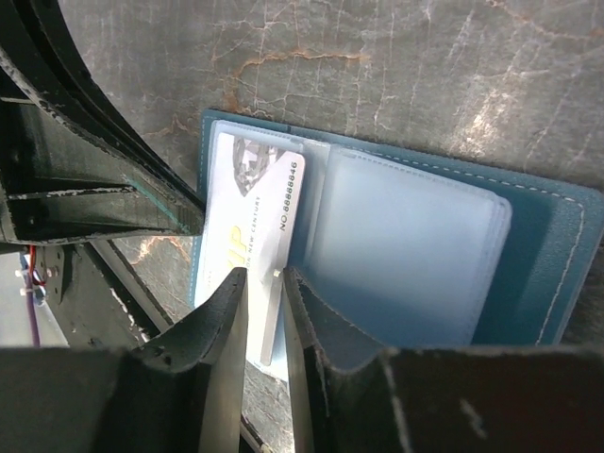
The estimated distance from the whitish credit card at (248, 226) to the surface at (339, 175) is 4.5 centimetres.
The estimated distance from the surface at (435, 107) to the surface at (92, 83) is 14.0 centimetres.
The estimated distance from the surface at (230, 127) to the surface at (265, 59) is 3.1 centimetres.
